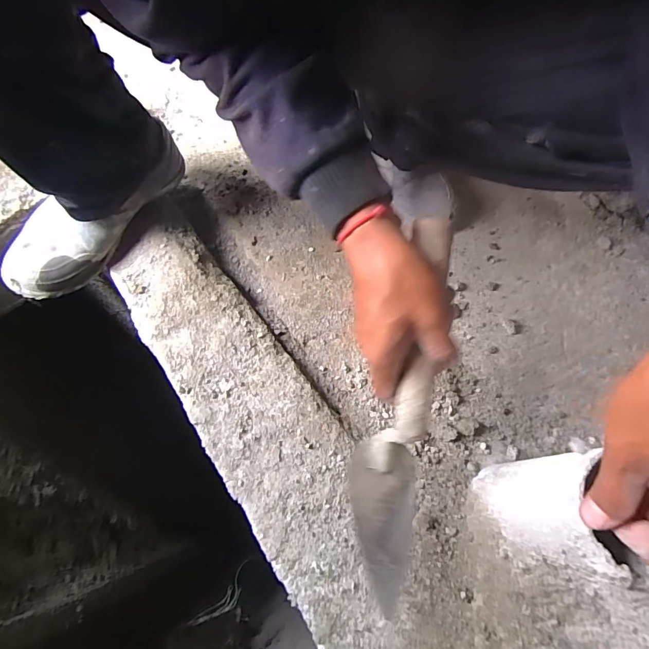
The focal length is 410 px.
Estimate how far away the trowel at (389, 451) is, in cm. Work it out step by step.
Endpoints: (432, 217), (376, 601)
True span: about 32.5 cm
Apparent span = sqrt((432 - 376)^2 + (601 - 217)^2) = 388 px
Depth = focal length * true span / apparent span = 410 * 32.5 / 388 = 34.3 cm
